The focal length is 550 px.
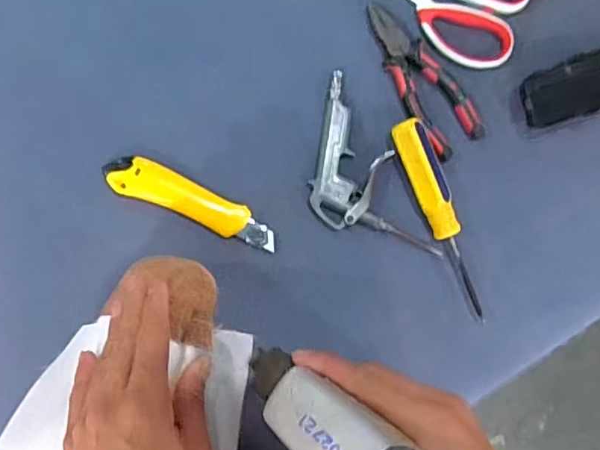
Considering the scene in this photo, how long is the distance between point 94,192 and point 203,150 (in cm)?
10.7

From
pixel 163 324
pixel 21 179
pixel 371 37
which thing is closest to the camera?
pixel 163 324

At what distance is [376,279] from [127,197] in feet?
0.811

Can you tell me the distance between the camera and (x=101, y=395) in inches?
11.89

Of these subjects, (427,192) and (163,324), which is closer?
(163,324)

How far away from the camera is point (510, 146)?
0.554m

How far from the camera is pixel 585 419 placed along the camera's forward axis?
132.9 cm

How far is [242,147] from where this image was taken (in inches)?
20.77

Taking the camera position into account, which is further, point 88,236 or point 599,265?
point 599,265

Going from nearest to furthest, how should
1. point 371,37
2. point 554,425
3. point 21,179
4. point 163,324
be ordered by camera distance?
point 163,324 < point 21,179 < point 371,37 < point 554,425

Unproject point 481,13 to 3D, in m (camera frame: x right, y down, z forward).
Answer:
(0.163, -0.188, 0.547)

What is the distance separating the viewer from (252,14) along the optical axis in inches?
20.97

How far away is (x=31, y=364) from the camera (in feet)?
1.572

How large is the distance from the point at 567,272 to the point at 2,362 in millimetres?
550

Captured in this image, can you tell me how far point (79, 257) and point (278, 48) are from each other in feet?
0.871

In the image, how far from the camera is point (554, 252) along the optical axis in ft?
1.869

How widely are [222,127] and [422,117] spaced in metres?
0.188

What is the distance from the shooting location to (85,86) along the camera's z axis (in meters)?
0.507

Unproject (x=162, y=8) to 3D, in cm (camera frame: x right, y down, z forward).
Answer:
(-12.7, -19.3, 52.3)

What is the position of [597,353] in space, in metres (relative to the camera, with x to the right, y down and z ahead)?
(0.704, 0.312, 1.340)

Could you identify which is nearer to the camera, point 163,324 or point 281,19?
point 163,324

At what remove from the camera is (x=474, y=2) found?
556 millimetres

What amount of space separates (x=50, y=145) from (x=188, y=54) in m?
0.150
